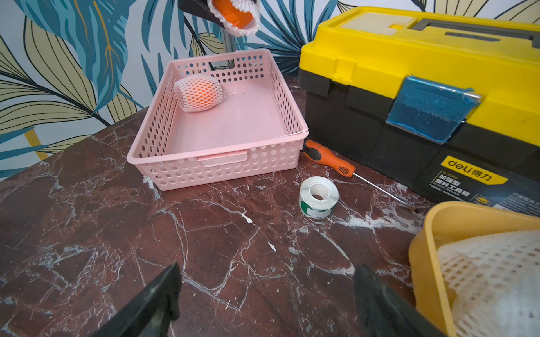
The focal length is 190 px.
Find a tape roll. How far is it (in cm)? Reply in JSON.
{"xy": [317, 208], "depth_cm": 25.7}
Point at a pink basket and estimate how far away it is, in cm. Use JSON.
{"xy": [246, 124], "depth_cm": 42.3}
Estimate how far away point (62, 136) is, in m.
0.450
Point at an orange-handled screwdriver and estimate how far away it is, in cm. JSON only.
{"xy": [317, 153], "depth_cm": 32.4}
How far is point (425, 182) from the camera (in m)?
0.268
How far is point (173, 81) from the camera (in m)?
0.458
